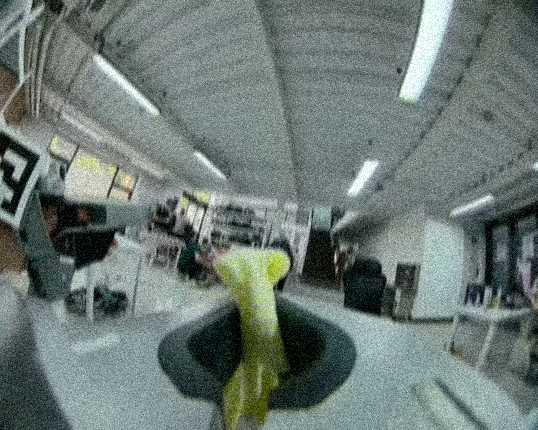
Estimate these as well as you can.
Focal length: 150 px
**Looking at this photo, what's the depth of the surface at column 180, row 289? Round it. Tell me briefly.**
Somewhere near 8 feet.

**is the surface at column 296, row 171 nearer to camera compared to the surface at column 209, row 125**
no

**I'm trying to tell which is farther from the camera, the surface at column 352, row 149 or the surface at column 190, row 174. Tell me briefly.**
The surface at column 190, row 174 is the more distant one.

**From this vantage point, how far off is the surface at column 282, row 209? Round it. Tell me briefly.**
That's 15 feet.

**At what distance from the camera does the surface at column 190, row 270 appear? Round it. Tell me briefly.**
That's 9 feet.

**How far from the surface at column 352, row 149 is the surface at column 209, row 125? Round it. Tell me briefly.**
8 feet

